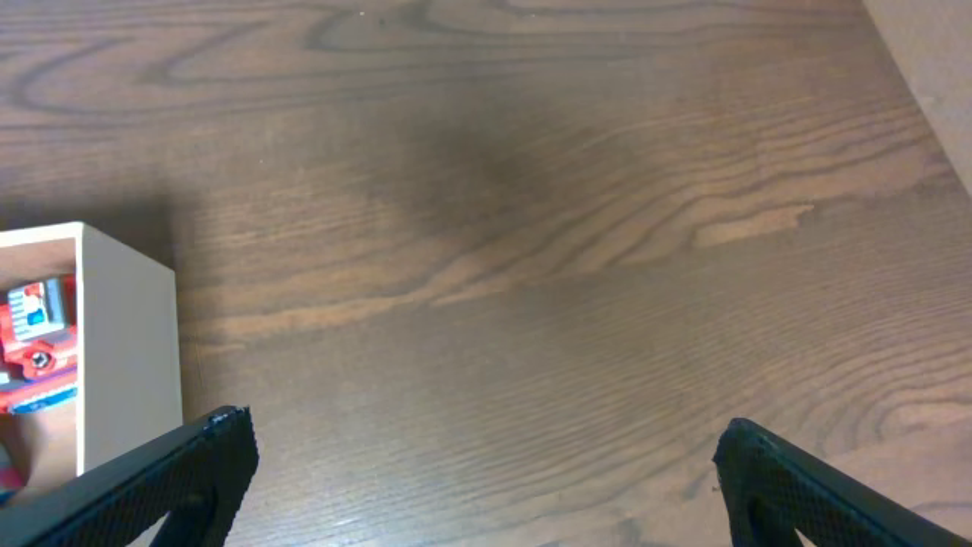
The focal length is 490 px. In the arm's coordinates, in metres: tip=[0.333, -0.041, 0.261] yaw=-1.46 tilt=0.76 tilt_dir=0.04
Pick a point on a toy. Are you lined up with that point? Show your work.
Toy: pixel (38, 325)
Where the gripper would land if lowered vertically: (456, 442)
Gap right in the picture ≈ -0.233 m
Gap up in the picture ≈ 0.058 m
Picture right, in the arm's axes = (cos(yaw), sin(yaw)) = (cos(-1.46), sin(-1.46)) = (0.111, -0.994)
Picture up, in the arm's axes = (-sin(yaw), cos(yaw)) = (0.994, 0.111)
Move = gap right × picture right + gap up × picture up = -0.233 × (0.111, -0.994) + 0.058 × (0.994, 0.111) = (0.032, 0.238) m
Goal = tip + move = (0.333, -0.041) + (0.032, 0.238) = (0.365, 0.197) m
Distance to move = √(0.032² + 0.238²) = 0.240 m
Lined up (within 0.02 m)? 0.240 ≥ 0.02, so no
